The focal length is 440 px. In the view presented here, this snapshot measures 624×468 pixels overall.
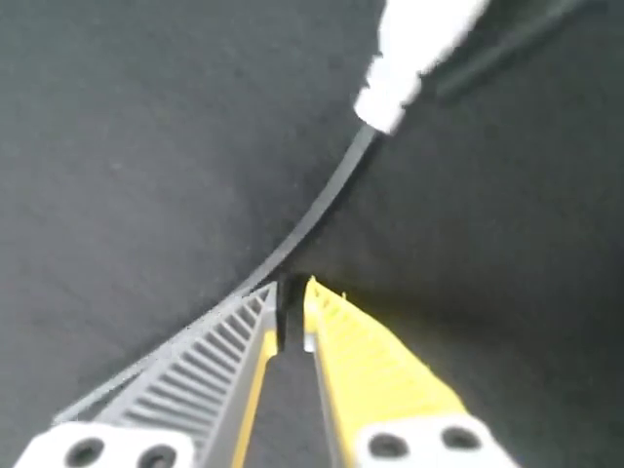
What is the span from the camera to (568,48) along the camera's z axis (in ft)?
0.309

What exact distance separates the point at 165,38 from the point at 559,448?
14.2cm

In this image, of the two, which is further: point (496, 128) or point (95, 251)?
point (95, 251)

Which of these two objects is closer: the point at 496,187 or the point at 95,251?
the point at 496,187

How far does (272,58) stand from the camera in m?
0.108

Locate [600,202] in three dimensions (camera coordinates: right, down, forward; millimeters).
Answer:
(66, -6, 98)

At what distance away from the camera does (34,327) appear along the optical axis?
13.7cm

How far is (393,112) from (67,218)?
0.311ft

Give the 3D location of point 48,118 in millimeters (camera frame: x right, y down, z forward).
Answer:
(-70, -31, 124)

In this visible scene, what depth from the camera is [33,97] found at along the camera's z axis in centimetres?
12.4

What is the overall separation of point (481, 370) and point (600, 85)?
0.232 feet

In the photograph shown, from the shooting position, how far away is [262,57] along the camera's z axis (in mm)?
108

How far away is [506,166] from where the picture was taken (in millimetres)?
101

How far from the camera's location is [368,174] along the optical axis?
0.108 m

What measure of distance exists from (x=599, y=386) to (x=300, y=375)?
7.3 cm

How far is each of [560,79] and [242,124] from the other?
0.073 m

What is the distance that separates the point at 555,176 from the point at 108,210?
11.3 centimetres

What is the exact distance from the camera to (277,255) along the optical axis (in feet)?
0.382

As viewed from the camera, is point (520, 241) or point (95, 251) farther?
point (95, 251)

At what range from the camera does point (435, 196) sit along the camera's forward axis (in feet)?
0.345

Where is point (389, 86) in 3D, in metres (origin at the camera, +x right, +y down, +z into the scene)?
(0.020, -0.033, 0.103)
